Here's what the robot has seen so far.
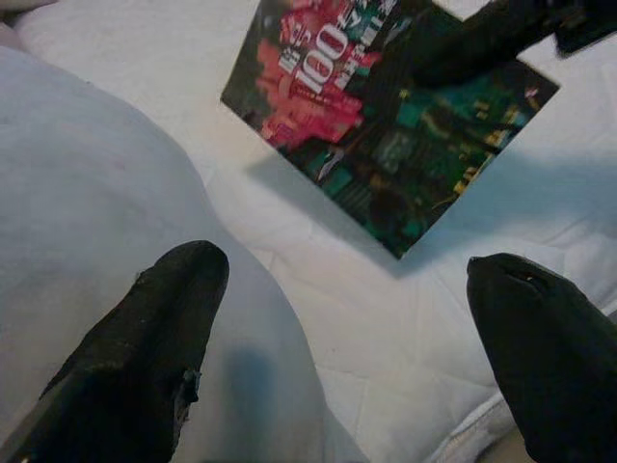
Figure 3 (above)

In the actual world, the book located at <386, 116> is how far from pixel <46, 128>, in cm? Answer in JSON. {"value_cm": 19.5}
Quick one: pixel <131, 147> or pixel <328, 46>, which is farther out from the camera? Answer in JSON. {"value": "pixel <328, 46>"}
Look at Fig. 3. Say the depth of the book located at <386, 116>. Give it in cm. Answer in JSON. {"value_cm": 26.3}
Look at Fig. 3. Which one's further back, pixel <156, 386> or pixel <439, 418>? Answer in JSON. {"value": "pixel <439, 418>"}
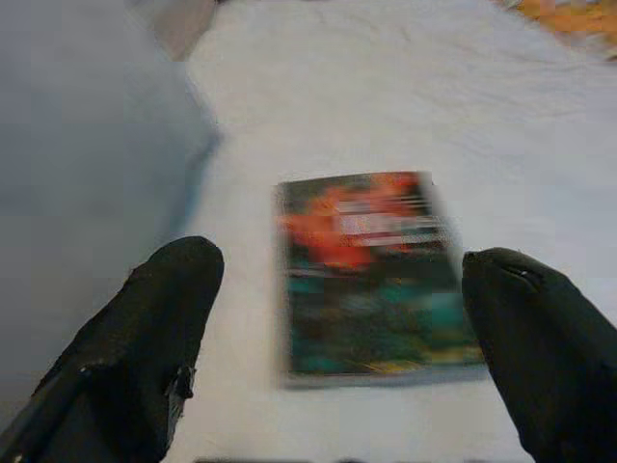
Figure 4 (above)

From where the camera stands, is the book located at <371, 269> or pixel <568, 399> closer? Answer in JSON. {"value": "pixel <568, 399>"}
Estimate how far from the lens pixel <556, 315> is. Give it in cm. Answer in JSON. {"value_cm": 6.7}
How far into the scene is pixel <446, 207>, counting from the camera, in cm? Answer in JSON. {"value_cm": 37.5}
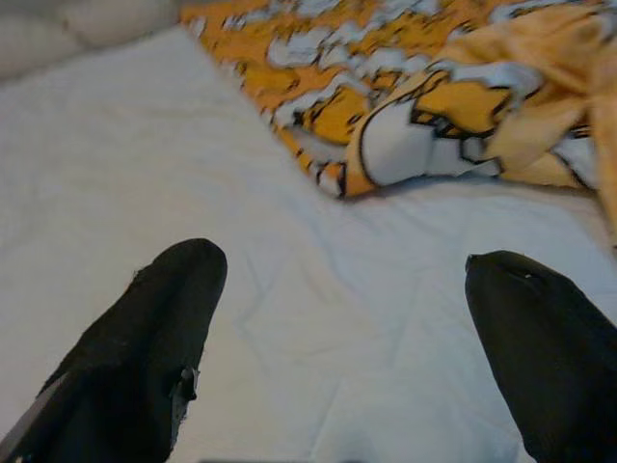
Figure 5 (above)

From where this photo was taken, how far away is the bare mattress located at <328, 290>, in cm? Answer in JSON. {"value_cm": 33.1}
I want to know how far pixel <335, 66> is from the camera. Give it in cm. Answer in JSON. {"value_cm": 61.9}
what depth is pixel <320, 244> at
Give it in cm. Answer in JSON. {"value_cm": 37.0}
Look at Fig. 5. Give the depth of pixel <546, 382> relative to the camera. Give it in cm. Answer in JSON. {"value_cm": 6.8}
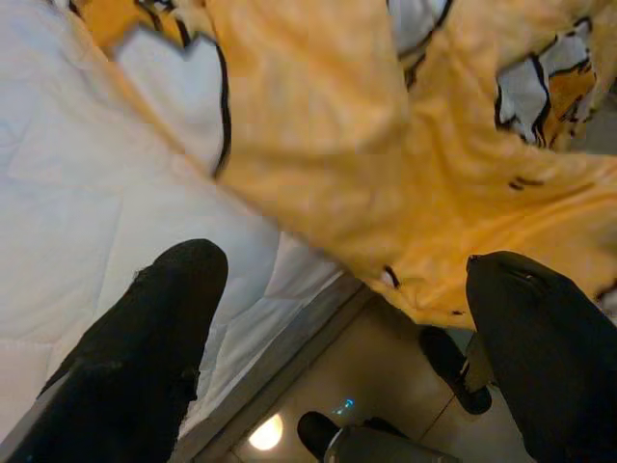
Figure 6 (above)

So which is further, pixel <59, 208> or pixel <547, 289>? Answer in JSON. {"value": "pixel <59, 208>"}
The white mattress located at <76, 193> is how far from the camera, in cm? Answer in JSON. {"value_cm": 28.5}
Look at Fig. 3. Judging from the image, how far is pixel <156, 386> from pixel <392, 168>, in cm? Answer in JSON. {"value_cm": 23.2}
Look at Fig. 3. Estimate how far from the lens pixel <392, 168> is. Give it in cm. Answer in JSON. {"value_cm": 27.0}
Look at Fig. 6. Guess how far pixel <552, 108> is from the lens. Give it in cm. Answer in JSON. {"value_cm": 39.3}
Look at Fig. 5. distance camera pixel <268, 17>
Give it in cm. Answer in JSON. {"value_cm": 90.0}
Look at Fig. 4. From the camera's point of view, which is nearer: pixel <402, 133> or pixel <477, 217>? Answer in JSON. {"value": "pixel <477, 217>"}
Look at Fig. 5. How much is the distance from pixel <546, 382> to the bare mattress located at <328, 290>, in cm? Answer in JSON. {"value_cm": 26.6}
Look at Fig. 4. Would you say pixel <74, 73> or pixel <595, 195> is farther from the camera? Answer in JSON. {"value": "pixel <595, 195>"}
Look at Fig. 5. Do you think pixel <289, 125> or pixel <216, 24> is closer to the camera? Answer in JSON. {"value": "pixel <289, 125>"}
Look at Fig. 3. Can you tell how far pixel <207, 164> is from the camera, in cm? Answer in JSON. {"value_cm": 41.1}
